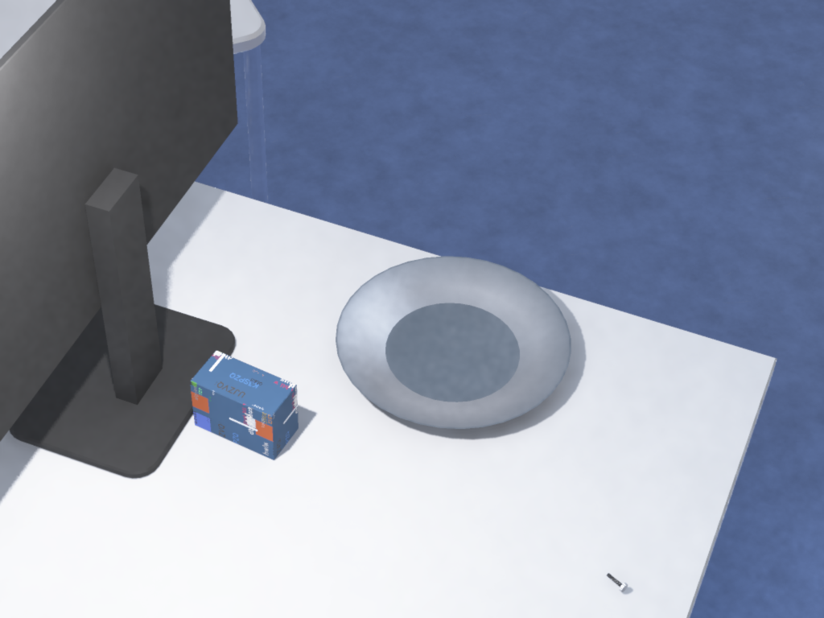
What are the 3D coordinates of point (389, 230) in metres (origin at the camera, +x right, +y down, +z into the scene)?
(-0.040, -0.143, 2.903)

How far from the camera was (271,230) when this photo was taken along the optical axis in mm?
1851

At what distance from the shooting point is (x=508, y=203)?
296.4cm

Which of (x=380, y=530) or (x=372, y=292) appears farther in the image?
(x=372, y=292)

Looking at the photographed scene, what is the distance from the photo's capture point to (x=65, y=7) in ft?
4.353

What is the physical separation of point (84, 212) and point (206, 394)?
0.780ft

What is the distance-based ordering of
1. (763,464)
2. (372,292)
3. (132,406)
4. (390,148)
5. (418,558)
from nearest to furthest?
(418,558) < (132,406) < (372,292) < (763,464) < (390,148)

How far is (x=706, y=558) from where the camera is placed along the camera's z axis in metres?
1.547

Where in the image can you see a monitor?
(91, 218)

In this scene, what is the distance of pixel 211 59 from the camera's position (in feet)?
5.384

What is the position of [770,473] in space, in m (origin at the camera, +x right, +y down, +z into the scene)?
(0.569, 0.261, 2.536)

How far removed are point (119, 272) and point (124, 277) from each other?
0.014 m

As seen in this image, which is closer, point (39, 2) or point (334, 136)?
point (39, 2)

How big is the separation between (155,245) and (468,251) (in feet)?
3.661

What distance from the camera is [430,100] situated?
3.168 metres

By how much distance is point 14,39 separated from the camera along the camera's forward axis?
251.3cm

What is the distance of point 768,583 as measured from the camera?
2.389 m

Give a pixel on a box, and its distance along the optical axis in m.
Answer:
(245, 405), 1.575 m

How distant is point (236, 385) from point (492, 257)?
1321 mm
